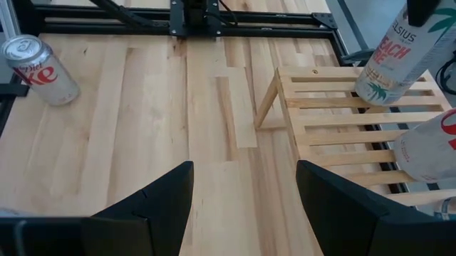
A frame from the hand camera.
Q: If the wrist camera rolled 180 degrees about its lens axis, on which side of the white can at column 412, row 43 would the silver-and-red can at column 37, row 66 appear, right or left?
A: Right.
Q: In an unmirrored copy of the camera image, which side of the white can at column 412, row 43 would the silver-and-red can at column 37, row 66 appear on: right or left?
A: Left.
Q: Towing the silver-and-red can at column 37, row 66 and the white can at column 412, row 43 away from the lens together, is the white can at column 412, row 43 the trailing one?
A: Yes.
